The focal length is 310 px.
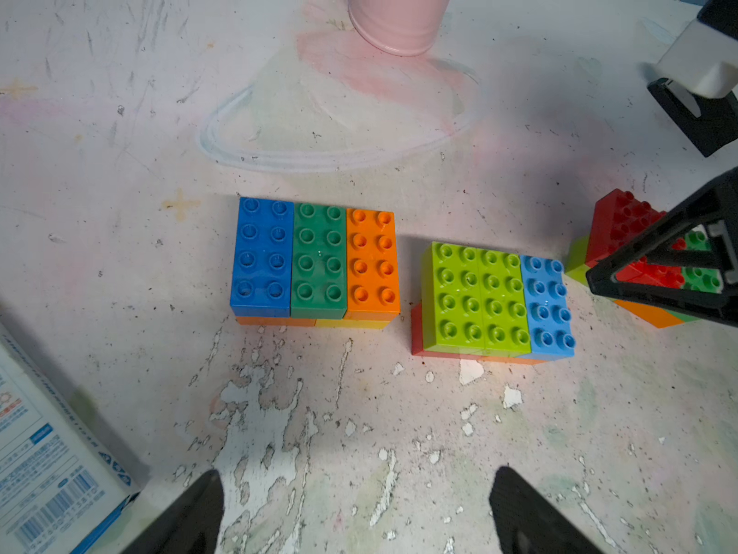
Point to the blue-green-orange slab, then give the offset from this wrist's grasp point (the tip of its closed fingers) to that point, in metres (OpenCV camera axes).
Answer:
[316, 258], offset (-0.028, -0.066, 0.091)

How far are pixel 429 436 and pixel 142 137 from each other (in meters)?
0.283

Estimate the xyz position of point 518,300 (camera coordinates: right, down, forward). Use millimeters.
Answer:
(97, 15, 205)

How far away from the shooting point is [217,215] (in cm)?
21.9

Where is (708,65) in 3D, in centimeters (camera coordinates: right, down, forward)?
(15.1, -8.8, 15.1)

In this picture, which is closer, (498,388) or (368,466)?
(368,466)

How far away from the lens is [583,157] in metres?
0.327

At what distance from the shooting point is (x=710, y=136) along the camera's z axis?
36.4 cm

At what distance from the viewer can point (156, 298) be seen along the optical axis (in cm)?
19.1

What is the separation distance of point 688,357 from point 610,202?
151 mm

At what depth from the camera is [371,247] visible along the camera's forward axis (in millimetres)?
194

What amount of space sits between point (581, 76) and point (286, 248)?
1.297ft

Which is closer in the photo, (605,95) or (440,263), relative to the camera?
(440,263)

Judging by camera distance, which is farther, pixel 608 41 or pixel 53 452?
pixel 608 41

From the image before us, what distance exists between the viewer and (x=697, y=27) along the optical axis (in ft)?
0.492

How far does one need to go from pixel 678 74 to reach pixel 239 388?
27.4 cm

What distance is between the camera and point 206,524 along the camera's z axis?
0.076m

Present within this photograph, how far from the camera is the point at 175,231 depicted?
0.208 metres
